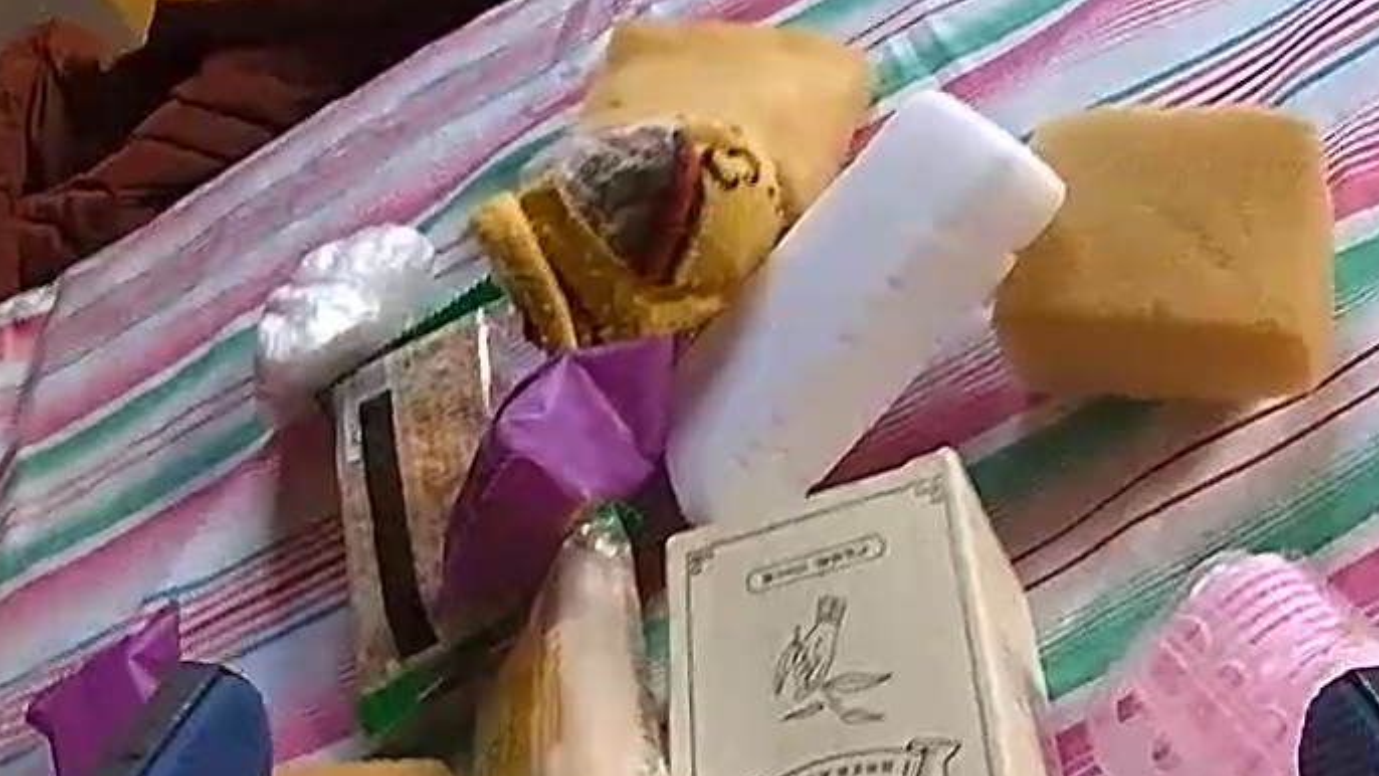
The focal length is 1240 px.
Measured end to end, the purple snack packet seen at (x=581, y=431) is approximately 6.6 cm.
